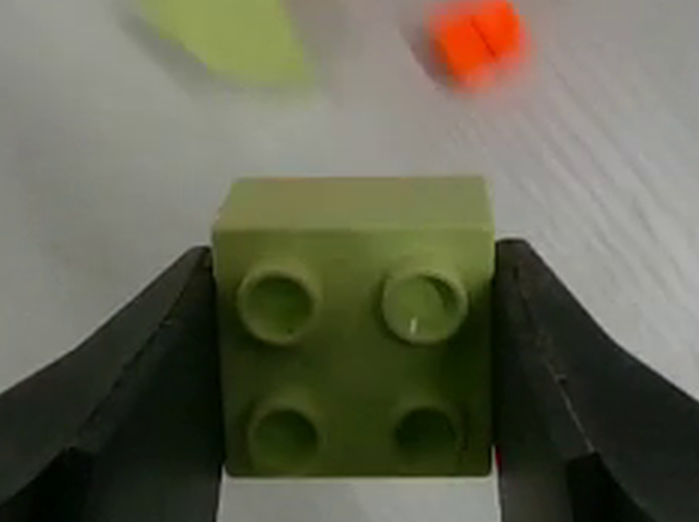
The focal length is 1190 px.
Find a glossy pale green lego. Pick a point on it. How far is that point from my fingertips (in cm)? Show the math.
Where the fingertips would meet: at (363, 273), depth ≈ 14.9 cm
Glossy pale green lego: at (355, 283), depth ≈ 12.9 cm
Ahead = object depth − fingertip depth = 12.9 − 14.9 = -2.0 cm
Right of the fingertips ≈ 0.0 cm
Down from the fingertips ≈ -0.1 cm
Straight-line distance = √(ahead² + right² + down²) = √((-2.0)² + 0.0² + (-0.1)²) = 2.0 cm
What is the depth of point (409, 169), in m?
0.248
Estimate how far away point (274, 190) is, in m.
0.142
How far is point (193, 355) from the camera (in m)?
0.116
